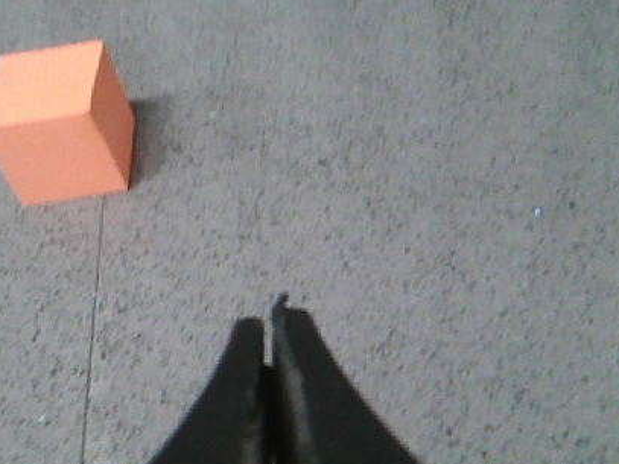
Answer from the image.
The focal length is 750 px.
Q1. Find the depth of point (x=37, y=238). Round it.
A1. Roughly 0.40 m

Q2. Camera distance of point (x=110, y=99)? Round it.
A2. Roughly 0.40 m

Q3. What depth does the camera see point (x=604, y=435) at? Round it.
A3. Roughly 0.31 m

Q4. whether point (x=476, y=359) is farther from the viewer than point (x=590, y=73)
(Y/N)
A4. N

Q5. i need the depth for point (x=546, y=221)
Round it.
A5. Roughly 0.37 m

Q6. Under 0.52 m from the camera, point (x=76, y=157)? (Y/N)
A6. Y

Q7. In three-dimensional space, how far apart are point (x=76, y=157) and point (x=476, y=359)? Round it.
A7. Roughly 0.22 m

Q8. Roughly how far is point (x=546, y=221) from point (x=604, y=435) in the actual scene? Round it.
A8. Roughly 0.10 m

